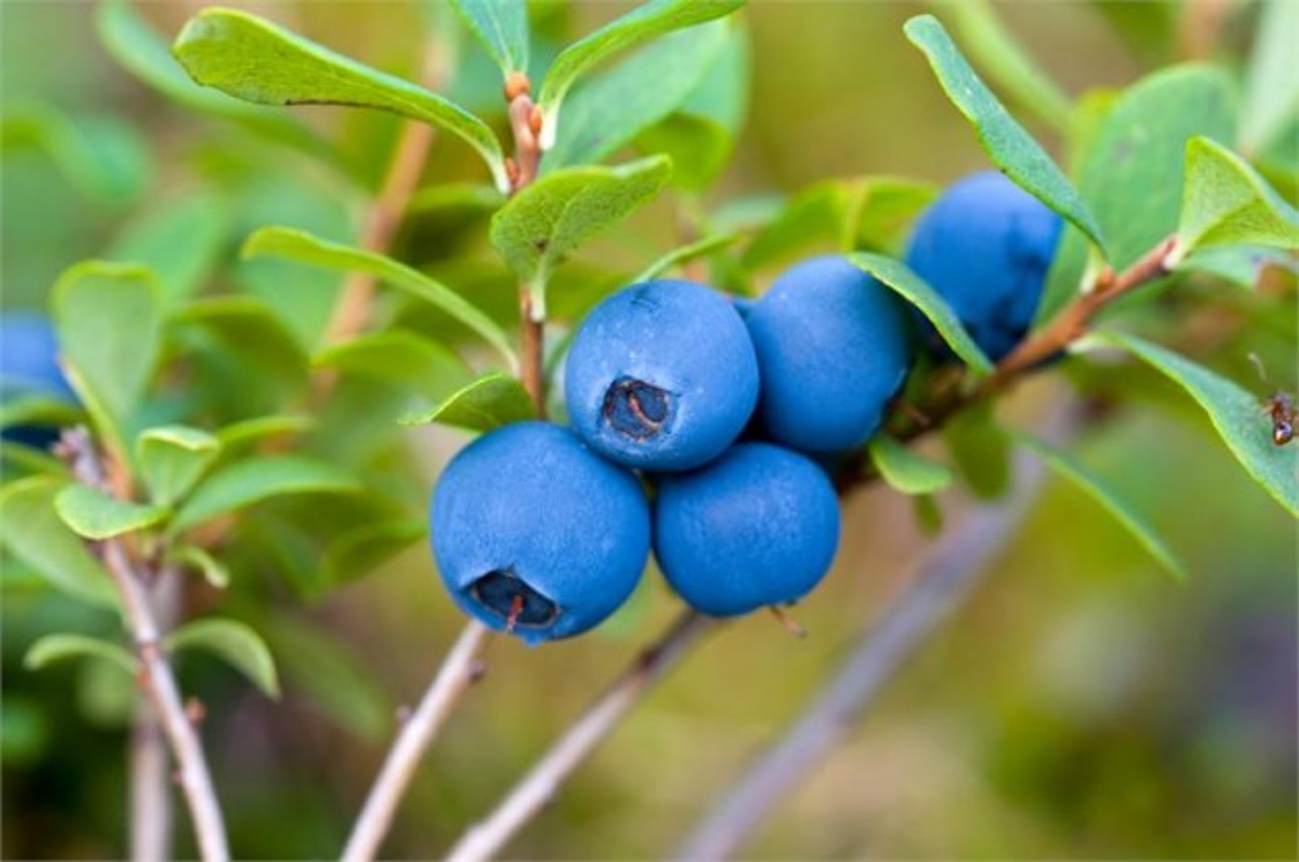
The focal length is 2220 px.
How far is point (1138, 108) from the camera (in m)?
0.114
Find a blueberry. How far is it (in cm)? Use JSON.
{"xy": [538, 532], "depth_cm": 9.4}
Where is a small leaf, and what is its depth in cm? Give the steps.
Location: (313, 79)
Opposite edges: (180, 34), (499, 145)
Size in the image = sqrt((499 - 180)^2 + (145 - 34)^2) = 338 px
True size: about 1.4 cm
Distance from the camera = focal length * true size / size in the image = 2220 * 1.4 / 338 = 9.2 cm
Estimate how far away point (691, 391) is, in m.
0.093
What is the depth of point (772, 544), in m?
0.098
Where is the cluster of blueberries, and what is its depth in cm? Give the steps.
Location: (716, 426)
Opposite edges: (456, 594), (1051, 216)
Size in the image = sqrt((1051 - 456)^2 + (594 - 216)^2) = 705 px
True size: about 3.1 cm
Distance from the camera = focal length * true size / size in the image = 2220 * 3.1 / 705 = 9.8 cm
